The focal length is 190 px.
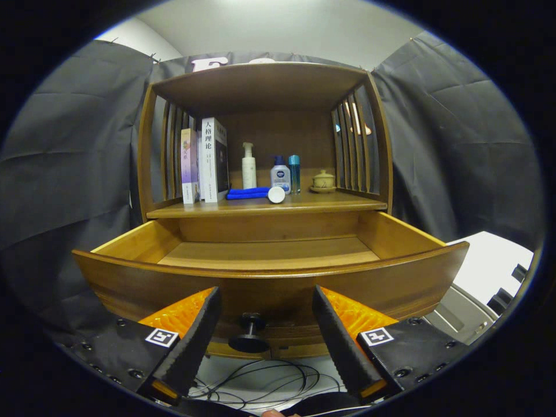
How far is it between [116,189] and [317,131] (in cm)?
96.5

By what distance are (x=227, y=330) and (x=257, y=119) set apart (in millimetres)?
743

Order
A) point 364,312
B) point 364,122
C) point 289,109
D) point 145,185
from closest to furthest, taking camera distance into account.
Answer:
1. point 364,312
2. point 145,185
3. point 364,122
4. point 289,109

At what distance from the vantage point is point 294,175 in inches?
23.77

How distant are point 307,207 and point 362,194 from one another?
213mm

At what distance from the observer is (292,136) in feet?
2.211

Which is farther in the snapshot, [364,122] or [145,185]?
[364,122]

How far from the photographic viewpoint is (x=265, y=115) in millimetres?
657

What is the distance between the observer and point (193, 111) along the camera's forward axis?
553 millimetres

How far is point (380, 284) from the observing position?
142 mm

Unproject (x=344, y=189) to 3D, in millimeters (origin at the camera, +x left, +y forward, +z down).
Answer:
(-222, 602, -73)

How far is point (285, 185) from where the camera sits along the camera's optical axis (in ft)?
1.930

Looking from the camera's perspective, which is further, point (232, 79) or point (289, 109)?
point (289, 109)

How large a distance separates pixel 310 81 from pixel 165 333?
0.593 metres

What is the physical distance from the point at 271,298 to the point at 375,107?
0.463m

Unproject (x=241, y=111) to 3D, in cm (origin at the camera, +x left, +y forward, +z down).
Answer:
(13.4, 62.6, -42.6)

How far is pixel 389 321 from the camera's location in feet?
0.249

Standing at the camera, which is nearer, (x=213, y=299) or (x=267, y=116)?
(x=213, y=299)

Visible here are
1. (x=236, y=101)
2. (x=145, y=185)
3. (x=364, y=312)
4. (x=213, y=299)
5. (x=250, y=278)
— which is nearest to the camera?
(x=364, y=312)

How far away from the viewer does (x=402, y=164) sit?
2.980 feet

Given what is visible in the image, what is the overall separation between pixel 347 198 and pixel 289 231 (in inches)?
7.11

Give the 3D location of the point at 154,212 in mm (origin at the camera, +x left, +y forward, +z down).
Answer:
(281, 368, 7)

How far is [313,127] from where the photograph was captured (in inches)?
26.26
